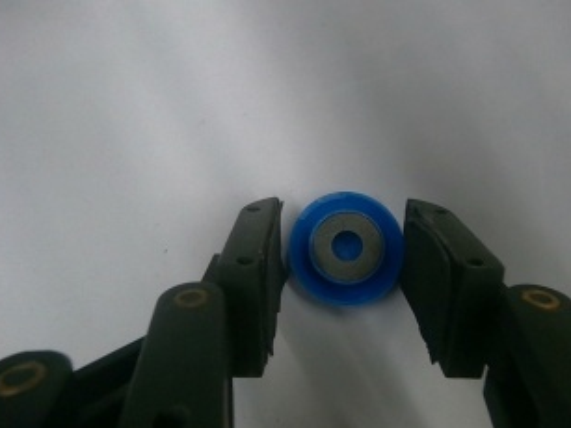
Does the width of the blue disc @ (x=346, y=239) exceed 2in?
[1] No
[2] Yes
1
